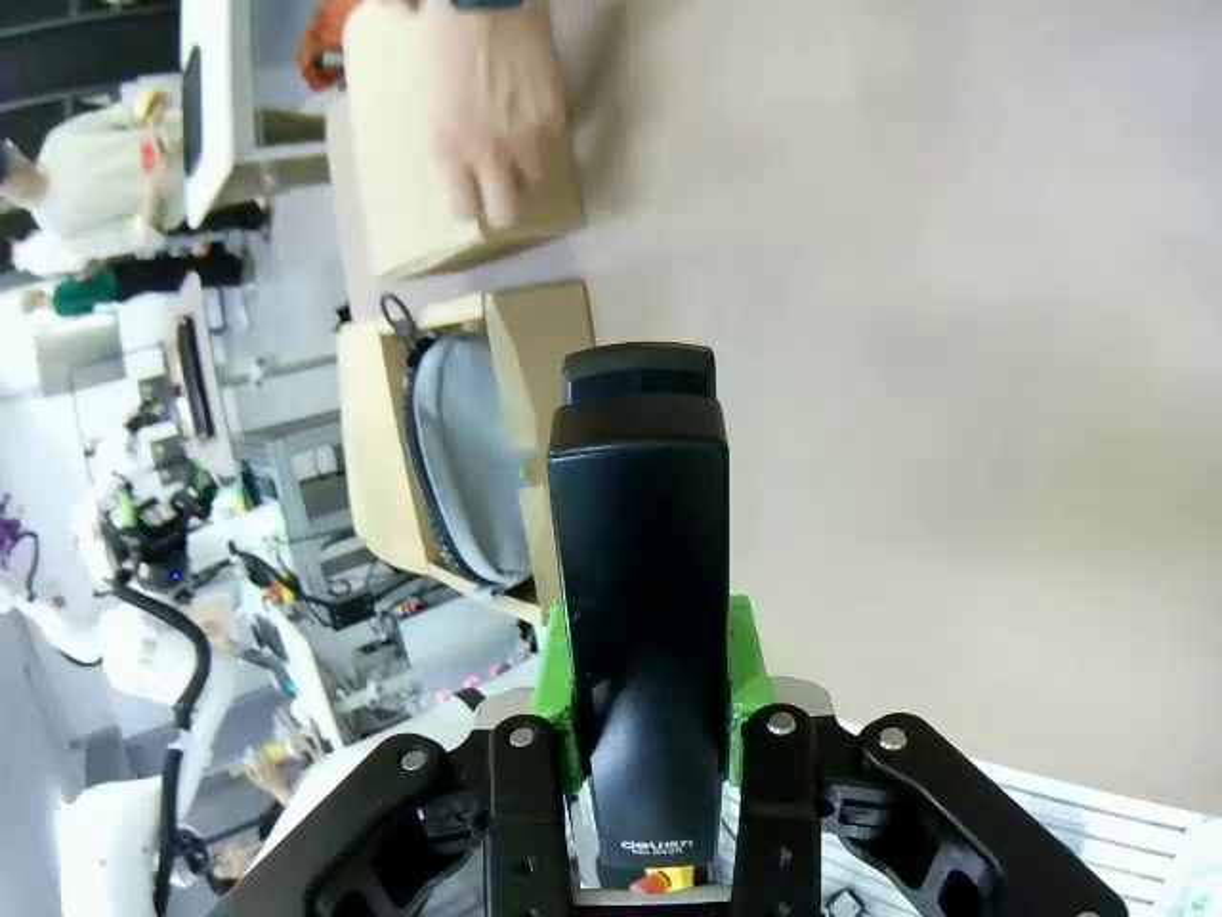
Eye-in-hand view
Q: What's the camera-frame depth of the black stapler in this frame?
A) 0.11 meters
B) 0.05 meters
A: A
